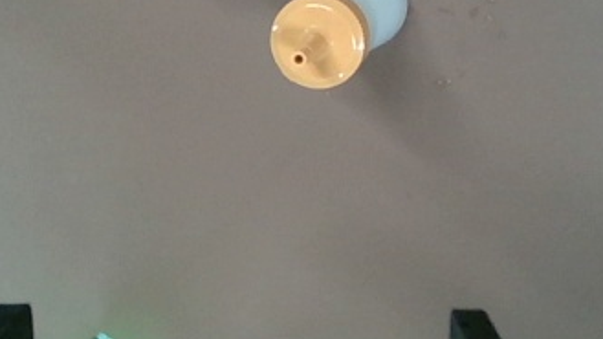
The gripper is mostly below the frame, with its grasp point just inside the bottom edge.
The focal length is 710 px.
Query: What translation, sideways and vertical only, points the jaws at the bottle?
Result: 0.044 metres right, 0.063 metres up
Query: From the camera, how far is the bottle?
Result: 0.381 metres
